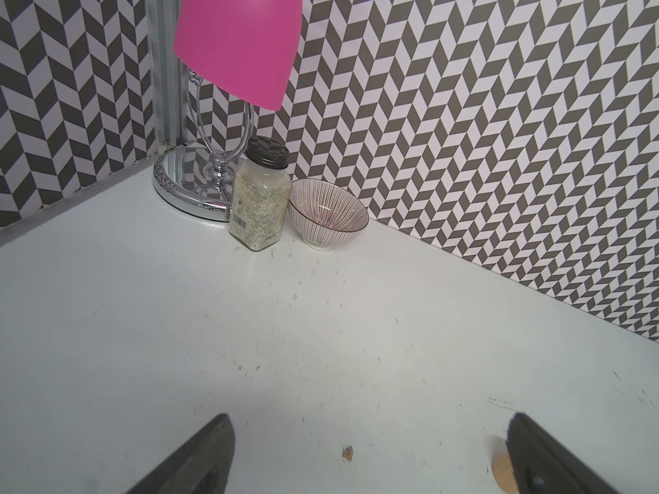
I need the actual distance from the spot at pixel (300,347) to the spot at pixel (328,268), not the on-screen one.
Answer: About 5.0 inches
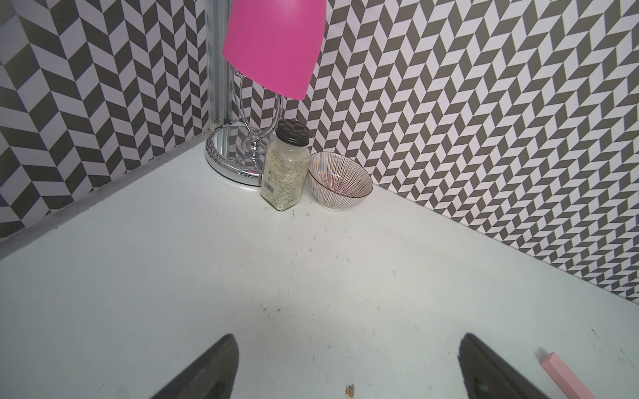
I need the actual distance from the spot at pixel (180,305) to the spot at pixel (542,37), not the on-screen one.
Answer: About 23.6 inches
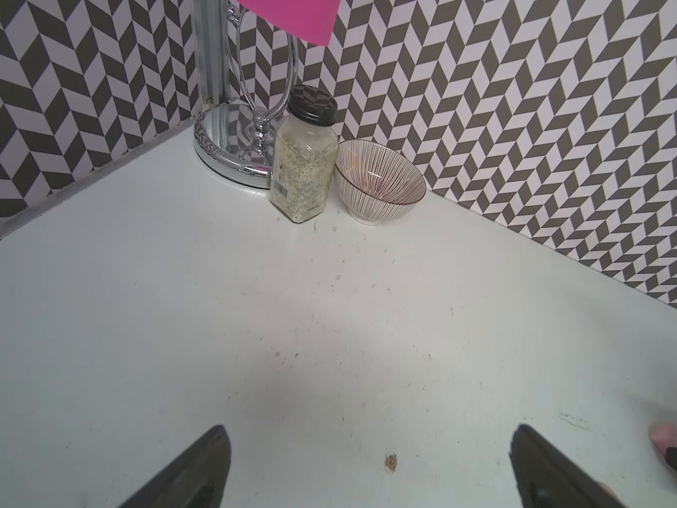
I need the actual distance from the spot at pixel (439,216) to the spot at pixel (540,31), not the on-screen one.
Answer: About 9.0 inches
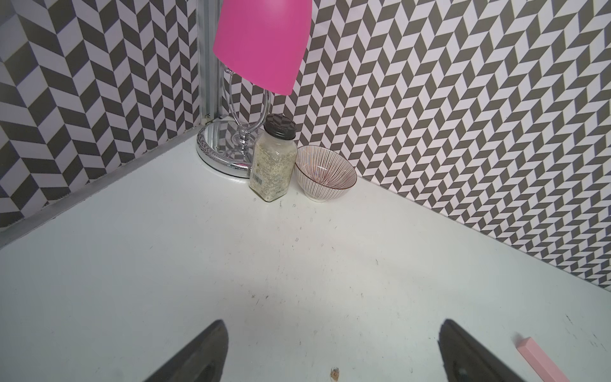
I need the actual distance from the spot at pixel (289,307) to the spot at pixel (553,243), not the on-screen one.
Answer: About 28.7 inches
